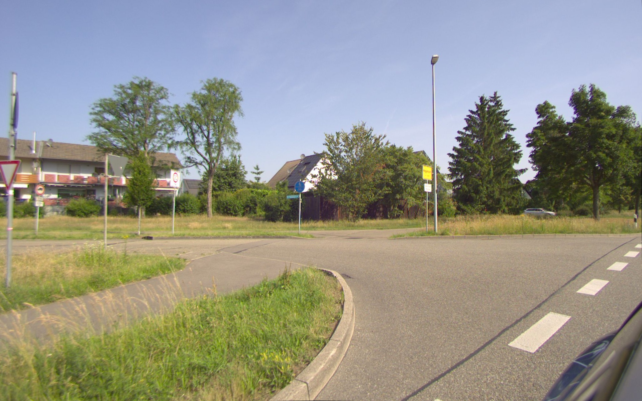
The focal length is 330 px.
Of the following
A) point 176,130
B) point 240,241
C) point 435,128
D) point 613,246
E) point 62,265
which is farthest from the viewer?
point 176,130

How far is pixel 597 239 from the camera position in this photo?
43.4ft

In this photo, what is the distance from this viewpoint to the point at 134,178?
60.9 feet

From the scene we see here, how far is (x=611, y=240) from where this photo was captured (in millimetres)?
12918

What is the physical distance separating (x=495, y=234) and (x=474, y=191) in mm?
26024

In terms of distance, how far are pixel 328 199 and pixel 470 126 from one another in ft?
82.4

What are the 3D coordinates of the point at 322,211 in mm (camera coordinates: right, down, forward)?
(569, 1268, 30271)

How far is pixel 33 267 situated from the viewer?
6886mm

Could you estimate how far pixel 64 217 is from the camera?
31.3m

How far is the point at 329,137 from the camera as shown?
83.3ft

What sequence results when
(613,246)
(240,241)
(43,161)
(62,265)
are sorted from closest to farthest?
(62,265)
(613,246)
(240,241)
(43,161)

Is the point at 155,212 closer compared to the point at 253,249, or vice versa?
the point at 253,249

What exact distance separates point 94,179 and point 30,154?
6747mm

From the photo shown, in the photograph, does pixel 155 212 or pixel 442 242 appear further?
pixel 155 212

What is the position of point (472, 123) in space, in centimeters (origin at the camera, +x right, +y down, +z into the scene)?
(1964, -884, 4173)

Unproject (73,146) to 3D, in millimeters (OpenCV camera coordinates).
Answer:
(-32650, -6532, 44458)

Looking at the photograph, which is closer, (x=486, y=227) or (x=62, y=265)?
(x=62, y=265)

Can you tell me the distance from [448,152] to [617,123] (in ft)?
62.7

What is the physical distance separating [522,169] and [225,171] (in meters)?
41.8

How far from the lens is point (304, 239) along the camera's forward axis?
15.4m

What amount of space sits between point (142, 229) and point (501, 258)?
22229mm

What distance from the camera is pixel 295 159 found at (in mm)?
71145

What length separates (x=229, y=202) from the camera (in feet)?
114
